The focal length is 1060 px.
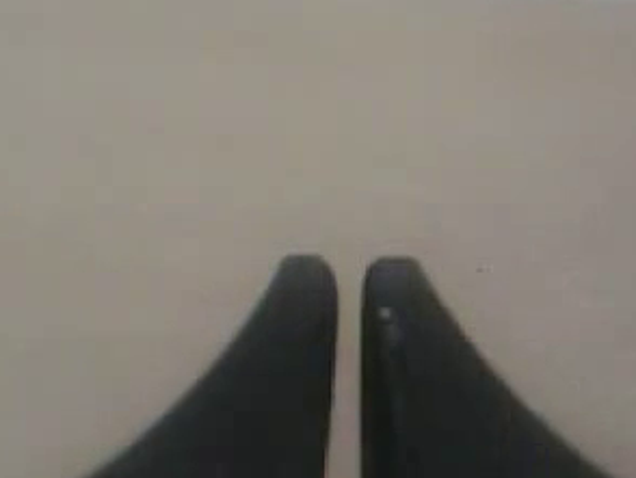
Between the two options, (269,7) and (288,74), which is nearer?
(288,74)

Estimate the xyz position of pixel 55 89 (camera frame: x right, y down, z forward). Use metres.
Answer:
(-0.136, -0.077, 0.552)

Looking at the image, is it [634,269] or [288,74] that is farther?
[288,74]

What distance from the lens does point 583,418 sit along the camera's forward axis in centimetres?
36.4

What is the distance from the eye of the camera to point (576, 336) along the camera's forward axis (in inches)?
15.54

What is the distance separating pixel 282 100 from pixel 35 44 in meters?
0.153

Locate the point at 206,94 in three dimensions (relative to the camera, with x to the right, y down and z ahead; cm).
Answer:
(-5.8, -7.5, 54.9)

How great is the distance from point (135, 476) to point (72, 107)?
1.572 ft

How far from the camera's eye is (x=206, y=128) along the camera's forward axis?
0.520 metres

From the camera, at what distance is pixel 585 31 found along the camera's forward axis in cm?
62.2

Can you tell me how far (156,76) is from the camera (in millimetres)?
565

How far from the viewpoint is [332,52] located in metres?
0.592

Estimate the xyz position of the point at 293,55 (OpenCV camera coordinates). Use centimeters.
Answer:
(-1.4, -10.2, 58.9)

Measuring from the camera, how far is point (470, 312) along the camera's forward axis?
406 millimetres

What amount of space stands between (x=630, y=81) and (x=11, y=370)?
35.4 cm

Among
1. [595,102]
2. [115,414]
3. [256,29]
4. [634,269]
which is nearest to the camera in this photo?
[115,414]

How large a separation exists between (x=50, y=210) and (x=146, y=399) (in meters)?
0.125

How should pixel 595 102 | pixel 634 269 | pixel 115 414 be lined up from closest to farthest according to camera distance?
pixel 115 414 → pixel 634 269 → pixel 595 102

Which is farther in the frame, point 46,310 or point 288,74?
point 288,74

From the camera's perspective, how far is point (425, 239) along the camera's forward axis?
0.444 metres

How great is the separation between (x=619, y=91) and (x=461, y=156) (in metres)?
0.115

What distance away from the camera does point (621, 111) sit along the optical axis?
538mm

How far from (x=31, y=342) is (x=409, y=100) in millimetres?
237
